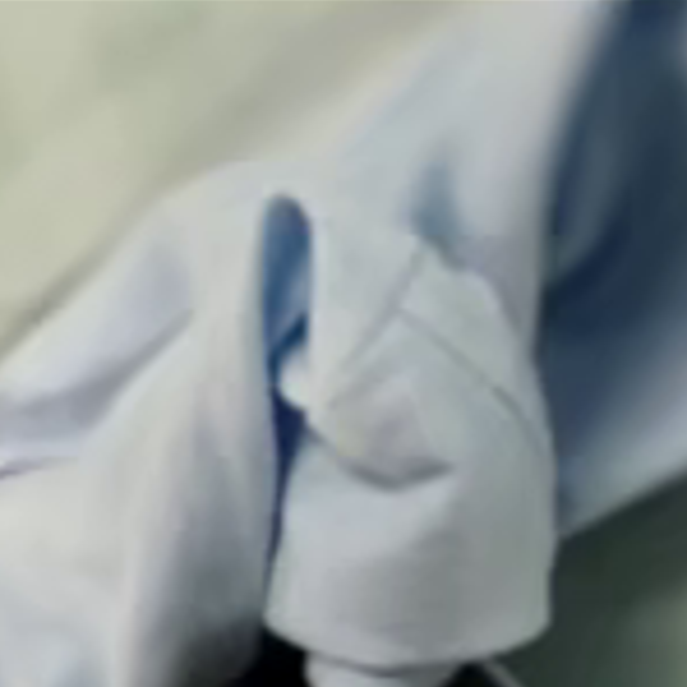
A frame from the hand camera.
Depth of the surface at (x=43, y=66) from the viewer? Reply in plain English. Along the camera's viewing axis, the surface at (x=43, y=66) is 222 mm out.
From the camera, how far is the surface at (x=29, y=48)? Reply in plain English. The estimated depth of the surface at (x=29, y=48) from the camera is 224 mm.
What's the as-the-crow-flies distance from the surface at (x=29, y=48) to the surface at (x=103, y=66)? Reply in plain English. Going straight from the surface at (x=29, y=48) to the surface at (x=103, y=66) covers 25 mm.
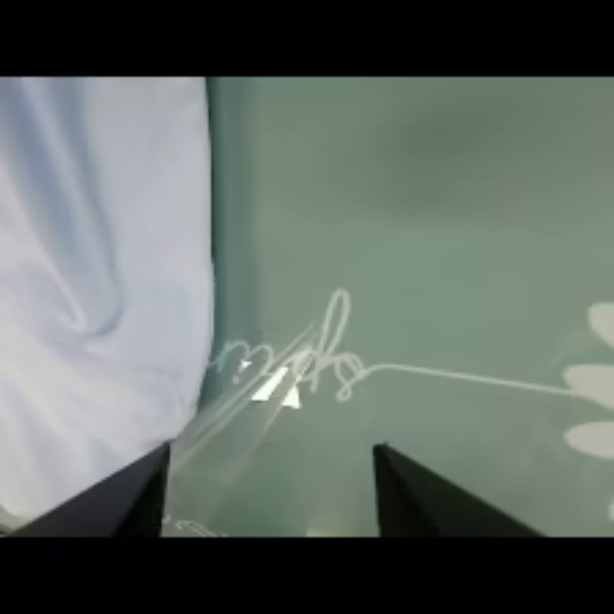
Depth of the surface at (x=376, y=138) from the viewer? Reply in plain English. Along the camera's viewing axis, the surface at (x=376, y=138) is 187 mm out.
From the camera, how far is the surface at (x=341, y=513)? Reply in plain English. The estimated depth of the surface at (x=341, y=513) from the camera is 284 mm.
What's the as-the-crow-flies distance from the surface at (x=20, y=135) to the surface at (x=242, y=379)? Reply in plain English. Going straight from the surface at (x=20, y=135) to the surface at (x=242, y=379) covers 133 mm.
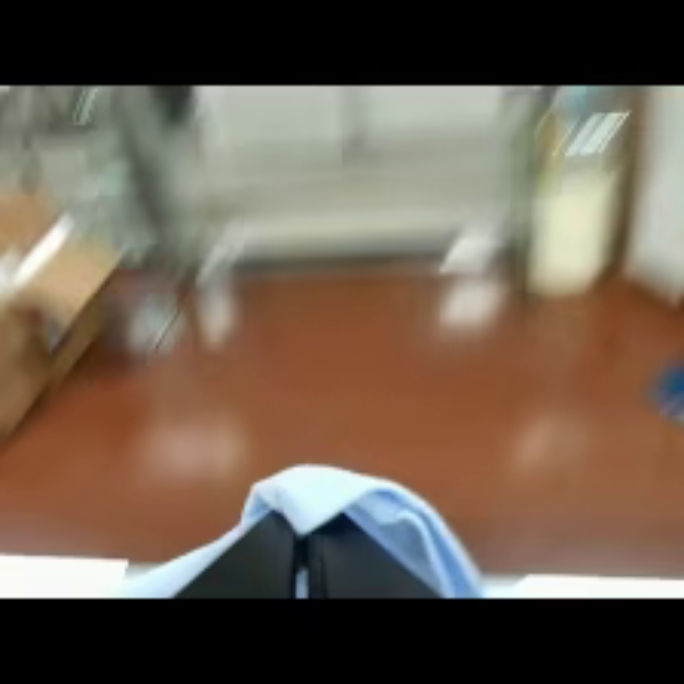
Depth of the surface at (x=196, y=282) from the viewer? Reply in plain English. Along the camera's viewing axis, the surface at (x=196, y=282) is 1187 mm out.
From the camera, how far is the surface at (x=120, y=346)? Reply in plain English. The estimated depth of the surface at (x=120, y=346) from the camera is 1082 mm.
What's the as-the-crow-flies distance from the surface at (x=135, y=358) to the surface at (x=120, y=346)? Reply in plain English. Going straight from the surface at (x=135, y=358) to the surface at (x=120, y=346) covers 47 mm.
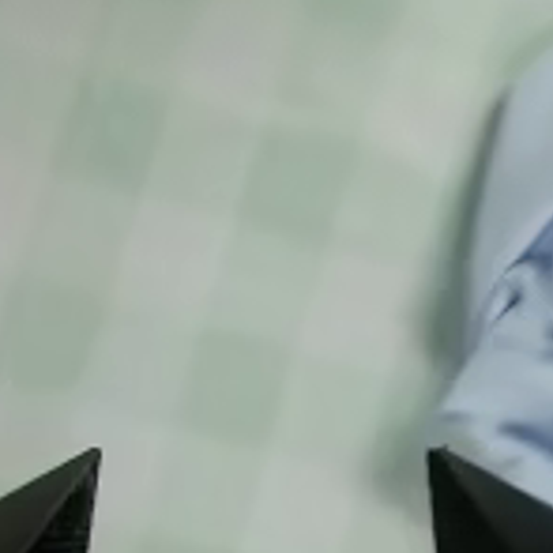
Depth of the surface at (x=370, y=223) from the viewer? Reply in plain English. Along the camera's viewing axis, the surface at (x=370, y=223) is 338 mm out.
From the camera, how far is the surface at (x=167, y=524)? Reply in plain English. The estimated depth of the surface at (x=167, y=524) from the camera is 327 mm.
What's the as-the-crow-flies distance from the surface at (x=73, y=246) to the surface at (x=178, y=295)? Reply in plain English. Going straight from the surface at (x=73, y=246) to the surface at (x=178, y=295) covers 44 mm.
